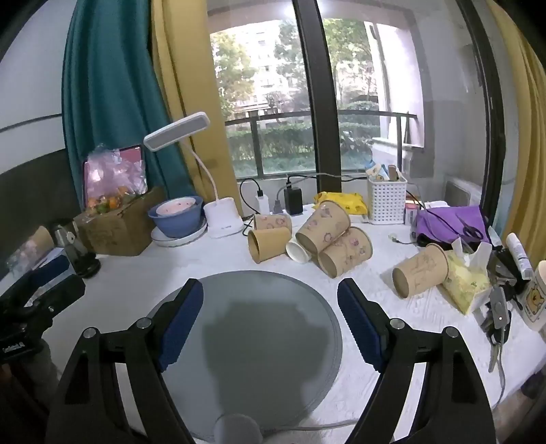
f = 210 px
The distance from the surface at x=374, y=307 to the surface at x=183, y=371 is 260 mm.
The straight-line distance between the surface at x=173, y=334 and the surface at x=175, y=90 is 575 mm.
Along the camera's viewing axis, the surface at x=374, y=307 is 81 mm out.
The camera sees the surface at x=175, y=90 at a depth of 432 mm.
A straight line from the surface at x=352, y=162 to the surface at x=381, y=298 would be 2171 mm long.
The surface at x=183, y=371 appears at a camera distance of 211 mm.
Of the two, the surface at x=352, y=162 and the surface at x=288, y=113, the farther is the surface at x=352, y=162.
